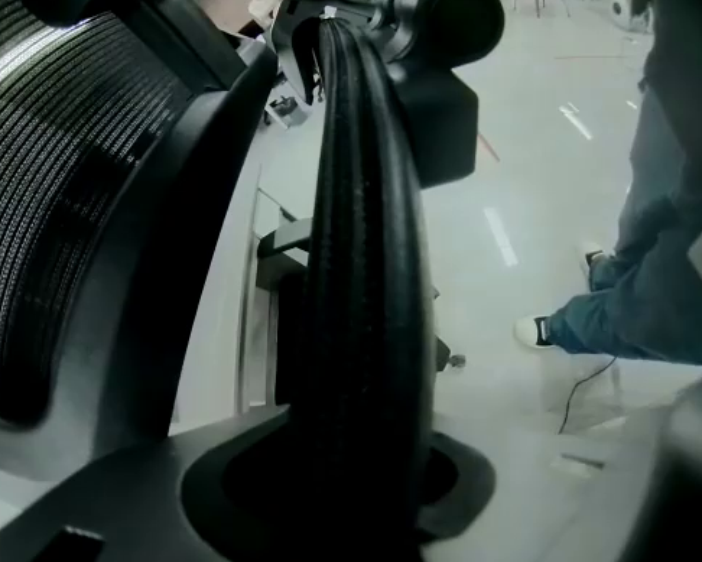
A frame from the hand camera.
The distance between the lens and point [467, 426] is seventy-four centimetres.
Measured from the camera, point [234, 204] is seventy-one centimetres away.
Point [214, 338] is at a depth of forty-eight centimetres.
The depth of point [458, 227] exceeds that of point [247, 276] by forty-three centimetres.
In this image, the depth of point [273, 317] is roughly one hundred three centimetres.
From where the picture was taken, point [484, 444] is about sixty-eight centimetres away.
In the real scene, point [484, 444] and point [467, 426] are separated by ten centimetres, point to point.
